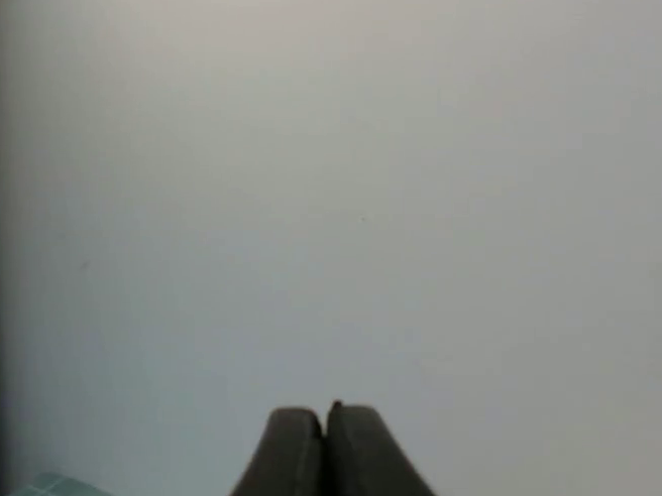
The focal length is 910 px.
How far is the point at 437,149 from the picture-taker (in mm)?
595

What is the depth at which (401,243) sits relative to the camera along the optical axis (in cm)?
62.3

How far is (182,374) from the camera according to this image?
0.78m

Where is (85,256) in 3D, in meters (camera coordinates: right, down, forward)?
(-0.229, 0.008, 0.846)

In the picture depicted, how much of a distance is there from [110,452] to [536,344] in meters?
0.46

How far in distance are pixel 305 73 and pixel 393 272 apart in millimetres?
157

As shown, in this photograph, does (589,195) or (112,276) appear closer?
(589,195)

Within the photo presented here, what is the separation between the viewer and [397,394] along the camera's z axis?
2.101 ft

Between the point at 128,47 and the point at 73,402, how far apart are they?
0.35 m

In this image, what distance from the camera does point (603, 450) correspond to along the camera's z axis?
0.55m

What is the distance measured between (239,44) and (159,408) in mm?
328

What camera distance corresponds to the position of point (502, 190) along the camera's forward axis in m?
0.57

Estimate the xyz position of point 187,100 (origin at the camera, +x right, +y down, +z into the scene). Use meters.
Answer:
(-0.116, -0.120, 0.734)

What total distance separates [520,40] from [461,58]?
40 mm

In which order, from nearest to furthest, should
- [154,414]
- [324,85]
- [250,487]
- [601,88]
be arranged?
[250,487] < [601,88] < [324,85] < [154,414]

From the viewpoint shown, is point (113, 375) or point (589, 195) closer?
point (589, 195)

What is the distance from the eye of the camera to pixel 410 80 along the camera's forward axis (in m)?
0.60

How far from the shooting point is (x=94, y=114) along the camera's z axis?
80.9 cm

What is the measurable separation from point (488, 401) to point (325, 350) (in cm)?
13.5

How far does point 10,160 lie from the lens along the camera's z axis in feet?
2.96

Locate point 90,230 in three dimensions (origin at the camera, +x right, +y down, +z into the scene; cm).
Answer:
(-22.2, -1.6, 83.6)

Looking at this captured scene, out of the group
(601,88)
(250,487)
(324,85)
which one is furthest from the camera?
(324,85)

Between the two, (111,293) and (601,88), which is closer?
(601,88)
